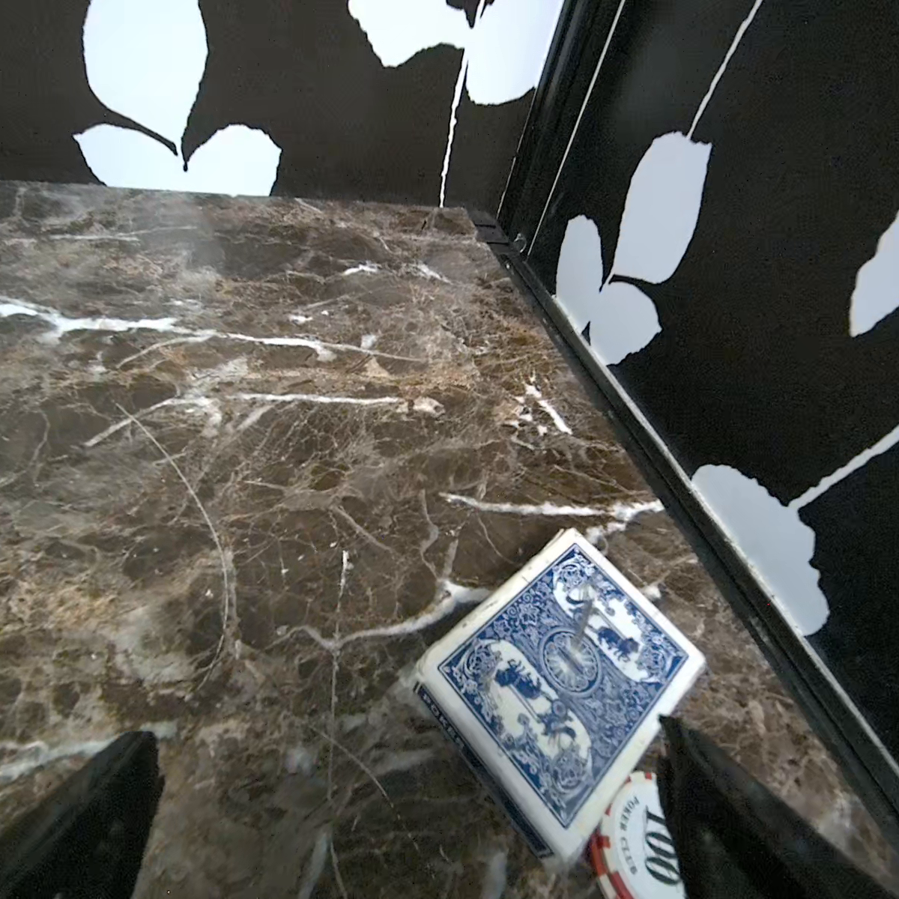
Q1. Is the red-rimmed poker chip near (639, 836) within 50 mm of the gripper's line of approach? Answer yes or no.
A1. no

Q2. How far forward, along the gripper's axis, is the red-rimmed poker chip near (639, 836) from the tips of the jaws? A rough figure will do.
A2. 30 mm along the approach axis.

